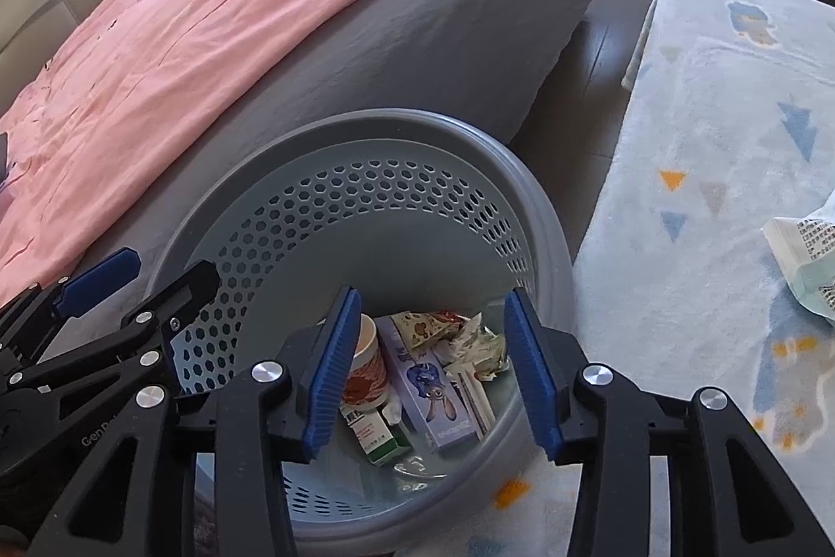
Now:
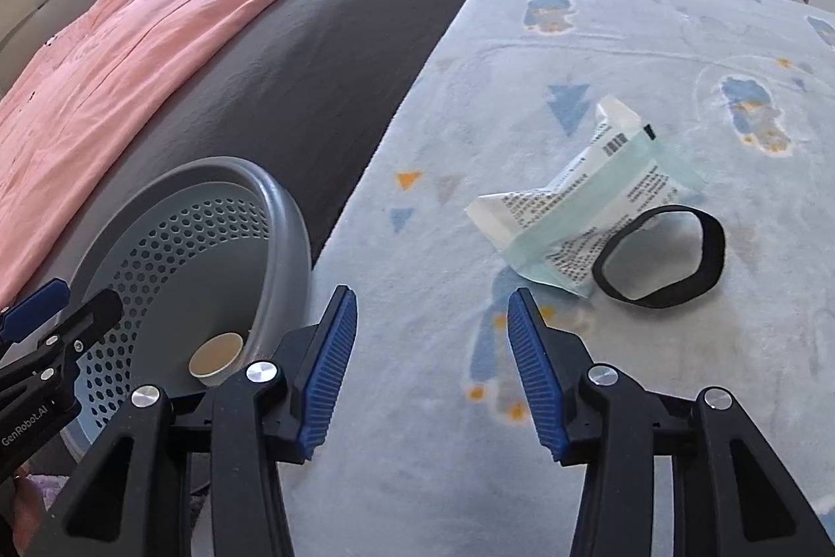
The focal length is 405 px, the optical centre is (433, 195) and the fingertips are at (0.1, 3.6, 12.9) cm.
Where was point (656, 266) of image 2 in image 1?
out of view
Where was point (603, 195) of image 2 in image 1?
out of view
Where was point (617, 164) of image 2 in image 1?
out of view
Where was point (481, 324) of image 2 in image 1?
[762, 352]
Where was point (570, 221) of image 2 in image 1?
out of view
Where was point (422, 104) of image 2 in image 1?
[663, 93]
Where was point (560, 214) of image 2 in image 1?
out of view
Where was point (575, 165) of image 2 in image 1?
out of view
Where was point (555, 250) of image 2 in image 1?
[831, 283]
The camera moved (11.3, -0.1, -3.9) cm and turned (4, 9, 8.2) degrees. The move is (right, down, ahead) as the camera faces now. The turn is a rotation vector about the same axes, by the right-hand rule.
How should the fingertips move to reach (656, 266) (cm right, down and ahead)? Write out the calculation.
In image 1: out of view, so can't triangulate
Estimated depth ≈ 17.7 cm
Right of the camera ≈ 11.0 cm
Down from the camera ≈ 3.5 cm
Offset = (right, down, depth) - fingertips = (11.0, 3.5, 17.7) - (0.1, 3.6, 12.9) = (10.9, -0.1, 4.8) cm
Is that point where the fingertips would close? no
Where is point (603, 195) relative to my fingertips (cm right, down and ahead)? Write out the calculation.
In image 1: out of view, so can't triangulate
Estimated depth ≈ 17.2 cm
Right of the camera ≈ 7.7 cm
Down from the camera ≈ 0.0 cm
Offset = (right, down, depth) - fingertips = (7.7, 0.0, 17.2) - (0.1, 3.6, 12.9) = (7.6, -3.6, 4.3) cm
Is that point where the fingertips would close? no
